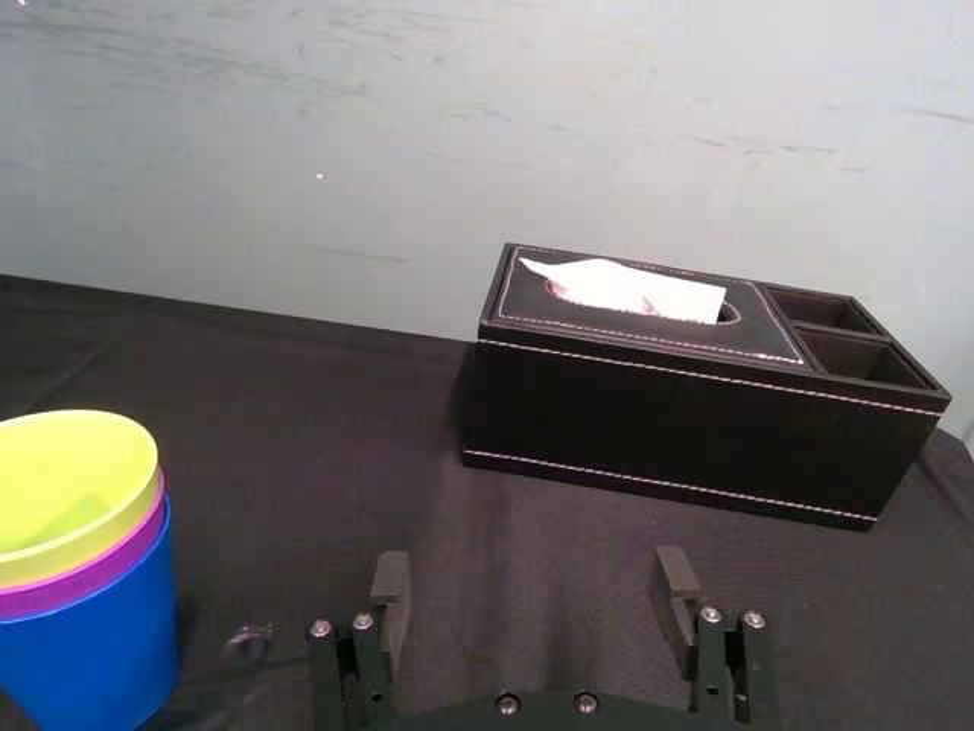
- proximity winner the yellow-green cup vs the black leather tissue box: the yellow-green cup
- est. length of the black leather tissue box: 23.9 cm
